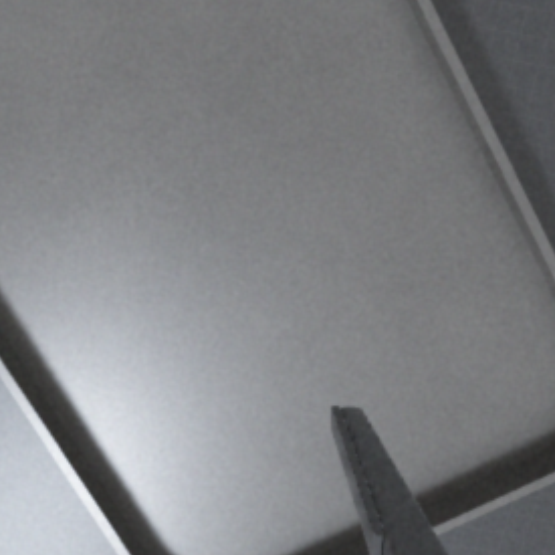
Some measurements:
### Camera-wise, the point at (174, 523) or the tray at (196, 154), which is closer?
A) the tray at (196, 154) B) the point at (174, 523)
A) the tray at (196, 154)

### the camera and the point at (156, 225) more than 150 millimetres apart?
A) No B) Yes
B) Yes

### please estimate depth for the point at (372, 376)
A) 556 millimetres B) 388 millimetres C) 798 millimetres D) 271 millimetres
D) 271 millimetres

